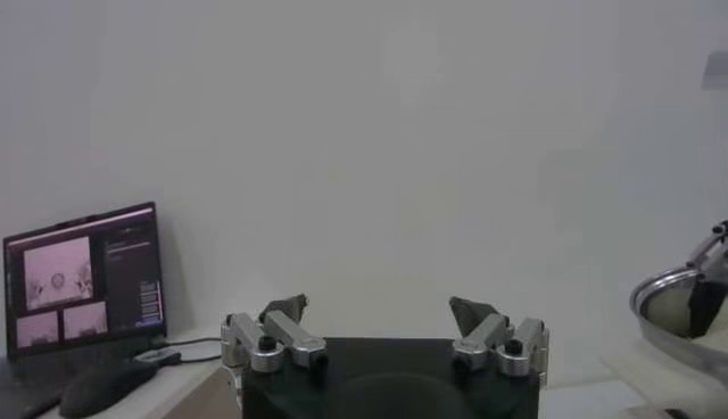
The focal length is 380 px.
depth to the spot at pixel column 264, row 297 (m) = 0.680
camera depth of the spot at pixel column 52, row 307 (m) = 0.691
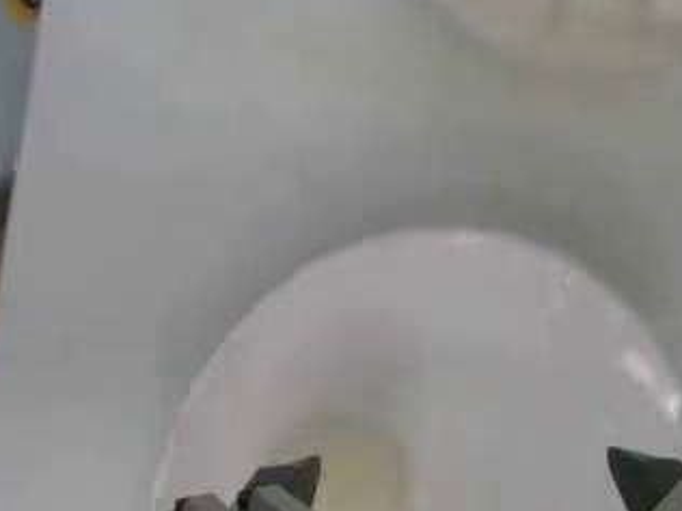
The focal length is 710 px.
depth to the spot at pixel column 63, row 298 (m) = 0.385
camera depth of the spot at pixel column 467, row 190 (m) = 0.415
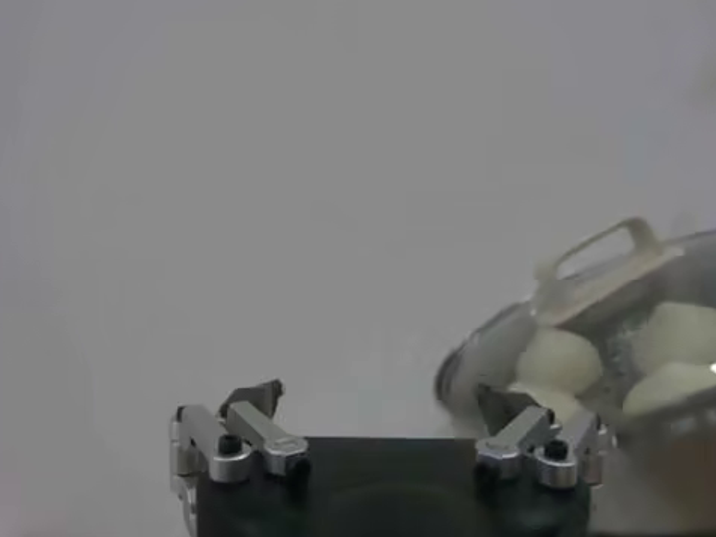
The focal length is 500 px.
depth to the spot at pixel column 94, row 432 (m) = 0.604
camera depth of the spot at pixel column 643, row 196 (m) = 0.697
